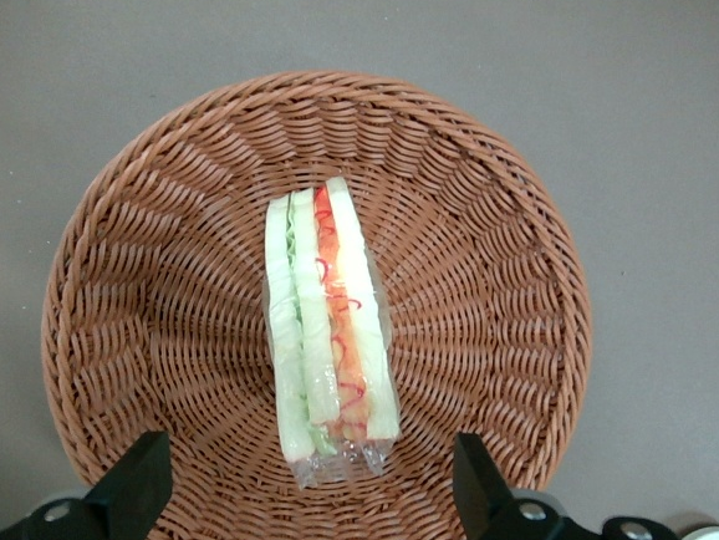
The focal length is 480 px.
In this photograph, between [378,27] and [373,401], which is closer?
[373,401]

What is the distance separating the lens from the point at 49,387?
0.247 metres

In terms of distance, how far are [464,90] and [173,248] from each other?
20.5 cm

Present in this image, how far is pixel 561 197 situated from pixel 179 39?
0.846 ft

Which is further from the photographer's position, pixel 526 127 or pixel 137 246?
pixel 526 127

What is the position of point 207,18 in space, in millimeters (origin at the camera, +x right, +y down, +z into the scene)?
(-92, -151, 292)

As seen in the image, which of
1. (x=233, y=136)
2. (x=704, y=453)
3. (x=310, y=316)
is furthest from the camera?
(x=704, y=453)

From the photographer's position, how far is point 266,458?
29.8 centimetres

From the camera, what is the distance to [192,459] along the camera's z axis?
11.52 inches

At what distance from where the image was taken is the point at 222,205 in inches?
11.28

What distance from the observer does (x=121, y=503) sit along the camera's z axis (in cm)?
11.3

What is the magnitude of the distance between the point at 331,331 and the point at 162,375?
0.144 m

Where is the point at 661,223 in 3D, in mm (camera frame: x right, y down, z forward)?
(201, -31, 325)

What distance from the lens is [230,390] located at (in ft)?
0.962

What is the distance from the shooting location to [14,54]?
28.4 centimetres

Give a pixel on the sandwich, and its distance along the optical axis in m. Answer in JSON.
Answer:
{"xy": [327, 324], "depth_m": 0.207}

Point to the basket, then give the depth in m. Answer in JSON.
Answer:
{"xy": [125, 268], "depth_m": 0.269}

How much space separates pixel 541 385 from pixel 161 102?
281 mm

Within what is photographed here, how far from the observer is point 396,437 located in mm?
186
